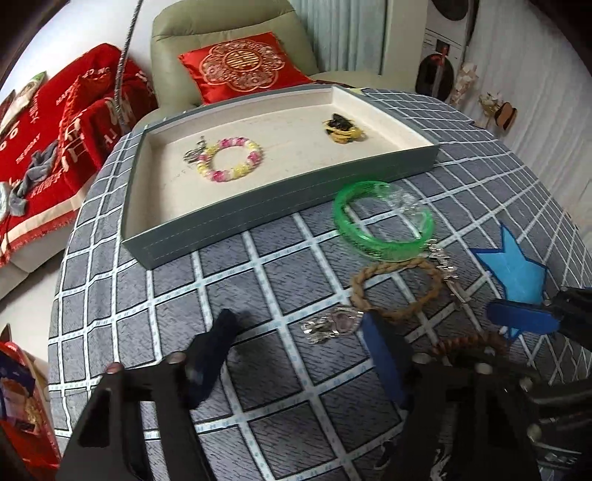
[INFO] the surface at (362, 310) vs the surface at (228, 228) nearer camera: The surface at (362, 310)
[INFO] greater camera distance (the surface at (390, 164), the surface at (158, 266)): The surface at (390, 164)
[INFO] measured depth of the surface at (493, 271): 140 mm
[INFO] farther of the surface at (167, 81) and the surface at (337, 251): The surface at (167, 81)
[INFO] the surface at (228, 228) to the surface at (167, 81) dist: 997 mm
